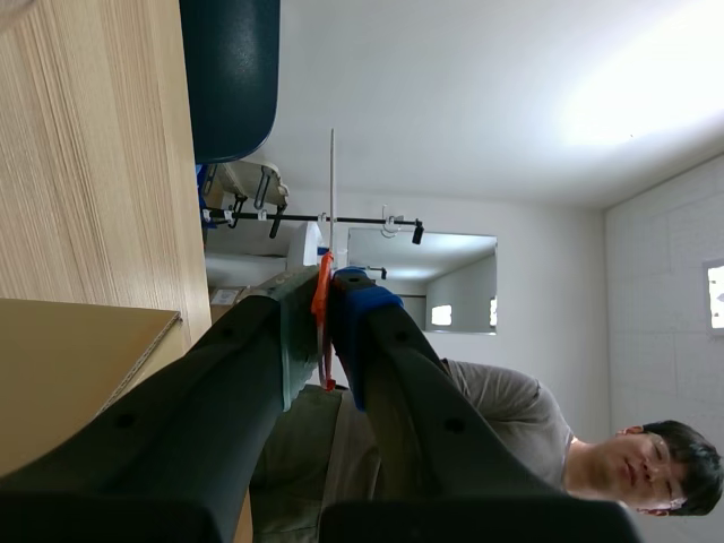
camera-nearest of pixel x=675, y=46 and pixel x=606, y=422	pixel x=675, y=46
camera-nearest of pixel x=636, y=363 and pixel x=108, y=334	pixel x=108, y=334
camera-nearest of pixel x=697, y=213 and pixel x=229, y=411	pixel x=229, y=411
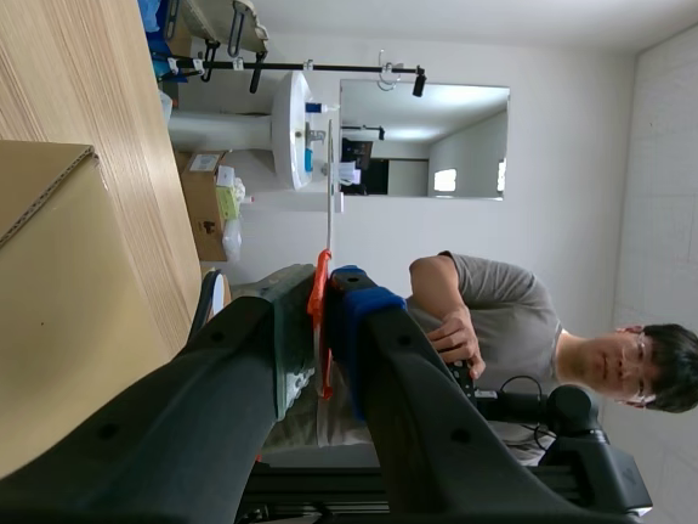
camera-nearest of pixel x=234, y=240 and pixel x=623, y=342	pixel x=623, y=342
camera-nearest of pixel x=197, y=358 and pixel x=338, y=254	pixel x=197, y=358
